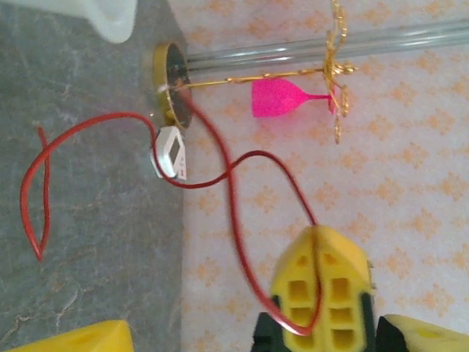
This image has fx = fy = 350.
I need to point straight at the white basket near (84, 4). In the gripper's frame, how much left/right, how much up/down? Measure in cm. 10.3 cm left; 8.9 cm up
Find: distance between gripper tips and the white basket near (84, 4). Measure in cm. 21.4 cm
